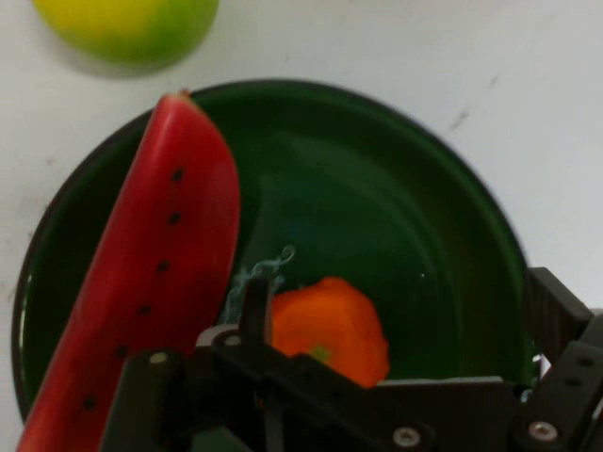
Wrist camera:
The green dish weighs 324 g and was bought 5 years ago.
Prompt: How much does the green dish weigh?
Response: 324 g

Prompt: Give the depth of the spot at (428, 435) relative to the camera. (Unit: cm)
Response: 9.0 centimetres.

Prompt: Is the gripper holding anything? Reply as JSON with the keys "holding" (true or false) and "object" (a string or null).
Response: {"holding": false, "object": null}

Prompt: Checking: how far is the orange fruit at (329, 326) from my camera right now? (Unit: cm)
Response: 21.5 centimetres.

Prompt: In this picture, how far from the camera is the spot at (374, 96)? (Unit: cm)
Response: 27.3 centimetres.

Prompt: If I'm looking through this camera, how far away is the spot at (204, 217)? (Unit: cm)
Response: 22.4 centimetres.

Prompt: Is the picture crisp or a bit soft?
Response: A bit soft and blurry

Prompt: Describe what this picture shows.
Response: A black gripper is over a dark green dish holding a red watermelon slice and a small orange item, with a yellow-green fruit beside the dish on a white surface.

